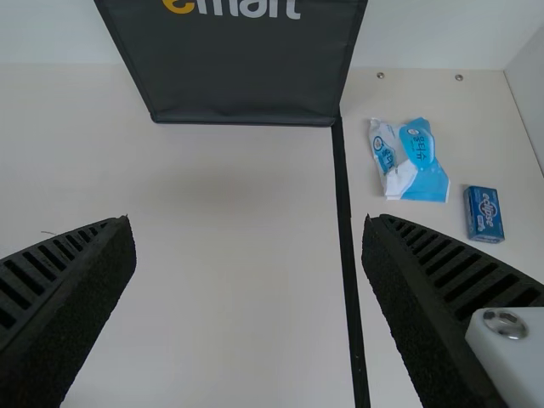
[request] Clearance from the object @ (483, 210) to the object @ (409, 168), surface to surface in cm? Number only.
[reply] 3.8
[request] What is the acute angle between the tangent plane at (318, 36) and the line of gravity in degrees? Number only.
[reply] 3
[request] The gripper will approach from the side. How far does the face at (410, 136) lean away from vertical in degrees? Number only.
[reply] 75
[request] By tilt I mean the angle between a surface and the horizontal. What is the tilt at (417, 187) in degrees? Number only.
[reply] 51
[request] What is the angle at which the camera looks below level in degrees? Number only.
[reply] 65
